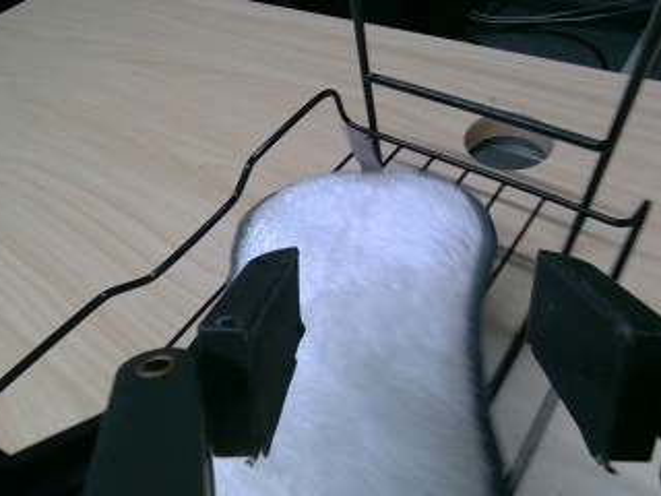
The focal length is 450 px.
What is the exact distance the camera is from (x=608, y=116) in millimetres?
239

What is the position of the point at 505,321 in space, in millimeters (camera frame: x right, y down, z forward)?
(74, 31, 184)

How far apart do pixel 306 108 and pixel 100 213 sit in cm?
13.7

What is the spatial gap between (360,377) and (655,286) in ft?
0.46

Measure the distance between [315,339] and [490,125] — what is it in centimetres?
18.7

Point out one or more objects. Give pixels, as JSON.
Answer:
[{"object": "wire rack", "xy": [184, 249]}]

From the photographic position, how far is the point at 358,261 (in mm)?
151

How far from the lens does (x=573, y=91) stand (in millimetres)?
256

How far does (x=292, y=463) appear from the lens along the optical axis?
0.12m

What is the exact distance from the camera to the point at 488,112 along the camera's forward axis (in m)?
0.17

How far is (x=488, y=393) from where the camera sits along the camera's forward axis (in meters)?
0.17

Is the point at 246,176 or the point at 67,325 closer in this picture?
the point at 67,325

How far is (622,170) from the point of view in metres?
0.22

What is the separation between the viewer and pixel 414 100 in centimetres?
28.1

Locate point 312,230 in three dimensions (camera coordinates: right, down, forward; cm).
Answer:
(-0.6, -0.6, 15.9)

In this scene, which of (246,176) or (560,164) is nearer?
(560,164)

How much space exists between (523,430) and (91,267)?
22.7 cm

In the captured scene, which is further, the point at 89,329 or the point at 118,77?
the point at 118,77
